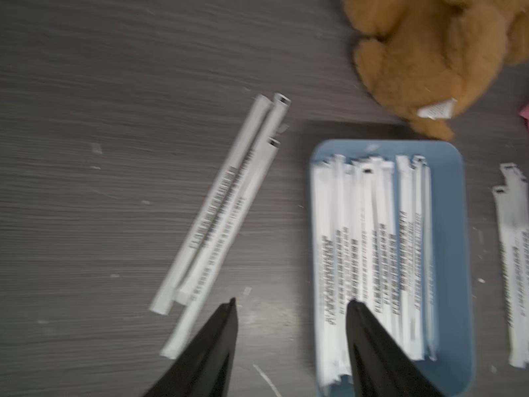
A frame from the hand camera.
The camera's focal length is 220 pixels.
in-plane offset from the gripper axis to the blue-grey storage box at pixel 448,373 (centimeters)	18.3 to the right; 19.8 down
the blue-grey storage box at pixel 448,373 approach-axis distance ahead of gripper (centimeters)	7.5
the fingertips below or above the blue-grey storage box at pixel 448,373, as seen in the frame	above
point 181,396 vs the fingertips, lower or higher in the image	lower
